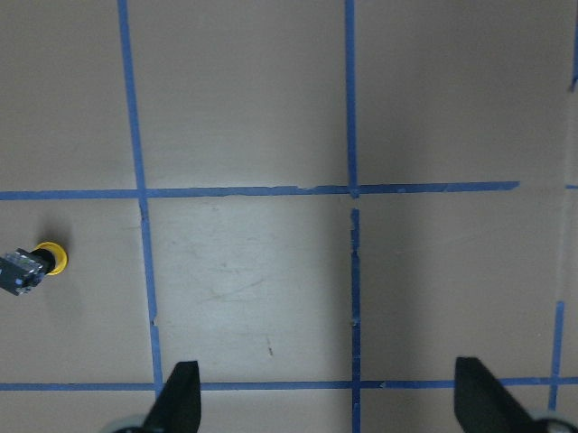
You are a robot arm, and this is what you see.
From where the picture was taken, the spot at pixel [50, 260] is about 47.0 centimetres away.
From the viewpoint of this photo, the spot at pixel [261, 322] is 50.2 centimetres away.
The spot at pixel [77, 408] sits 52.3 centimetres from the camera.
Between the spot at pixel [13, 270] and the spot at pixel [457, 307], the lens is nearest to the spot at pixel [13, 270].
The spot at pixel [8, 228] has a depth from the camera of 48.8 centimetres.
